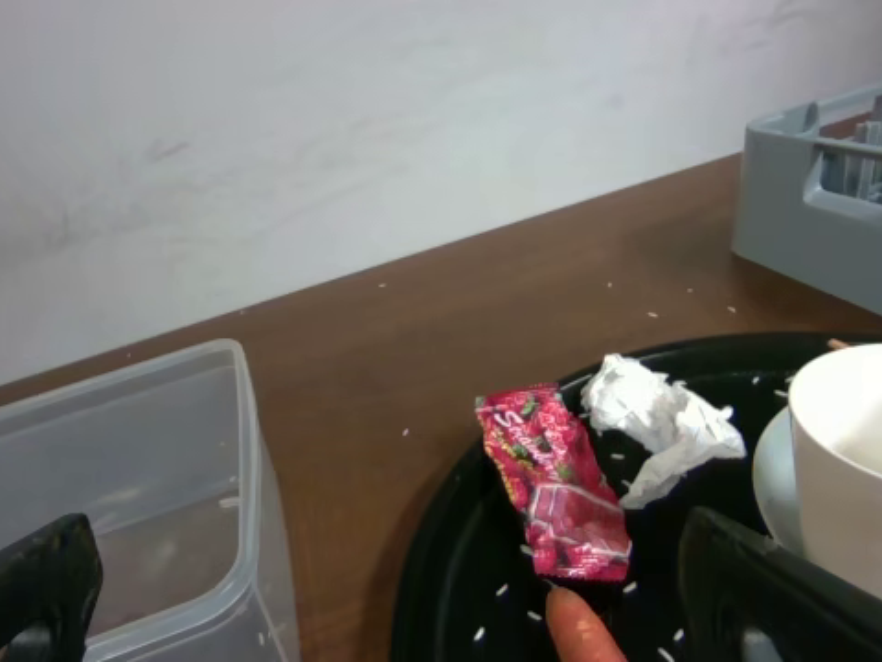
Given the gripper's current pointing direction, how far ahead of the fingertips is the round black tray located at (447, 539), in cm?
It's 14.8 centimeters.
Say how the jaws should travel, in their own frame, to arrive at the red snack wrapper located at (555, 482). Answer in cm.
Move 8.5 centimeters to the right, 13.4 centimeters down and 17.2 centimeters forward.
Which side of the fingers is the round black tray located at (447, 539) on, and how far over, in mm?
From here, 27 millimeters to the right.
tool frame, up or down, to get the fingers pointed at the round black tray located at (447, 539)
For pointing at the round black tray located at (447, 539), the required vertical shift in the gripper's frame is down.
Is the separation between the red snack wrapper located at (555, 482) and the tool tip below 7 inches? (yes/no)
no
